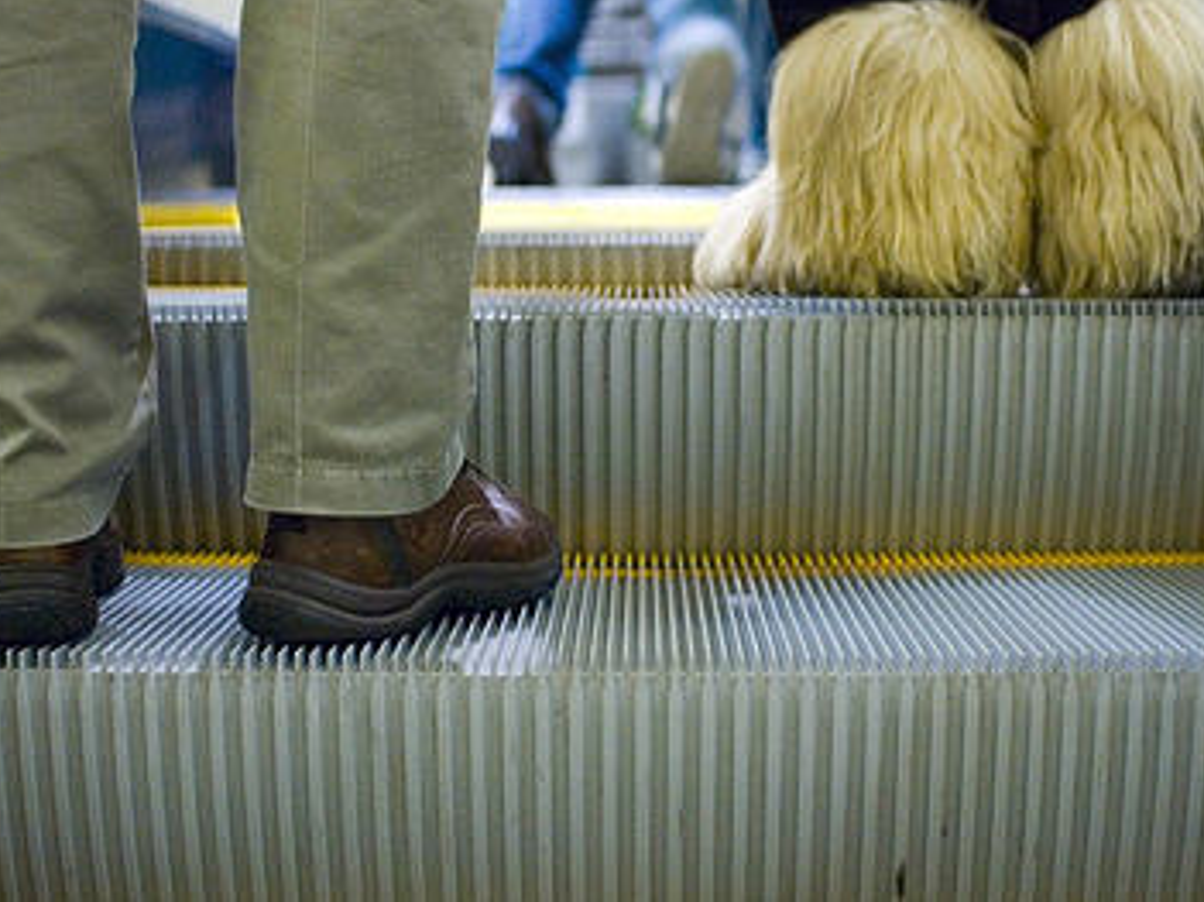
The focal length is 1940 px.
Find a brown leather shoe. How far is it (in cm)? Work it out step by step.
Location: (399, 567)
Edge pixels: (238, 608), (557, 536)
Apparent size = sqrt((557 - 238)^2 + (608 - 536)^2) = 327 px
Actual size: about 19.4 cm
Distance = focal length * actual size / apparent size = 1940 * 19.4 / 327 = 115.1 cm
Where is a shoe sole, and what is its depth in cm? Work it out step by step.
Location: (382, 608)
Edge pixels: (238, 615), (557, 581)
Apparent size = sqrt((557 - 238)^2 + (615 - 581)^2) = 321 px
Actual size: about 18.9 cm
Distance = focal length * actual size / apparent size = 1940 * 18.9 / 321 = 114.2 cm
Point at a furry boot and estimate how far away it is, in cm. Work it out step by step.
Location: (886, 162)
Edge pixels: (701, 286), (1017, 46)
Apparent size = sqrt((1017 - 701)^2 + (286 - 46)^2) = 397 px
Actual size: about 30.6 cm
Distance = focal length * actual size / apparent size = 1940 * 30.6 / 397 = 149.5 cm
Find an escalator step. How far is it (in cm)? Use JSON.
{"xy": [845, 426], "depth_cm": 136.2}
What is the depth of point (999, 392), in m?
1.360
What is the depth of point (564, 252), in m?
1.710
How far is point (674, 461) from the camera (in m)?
1.366
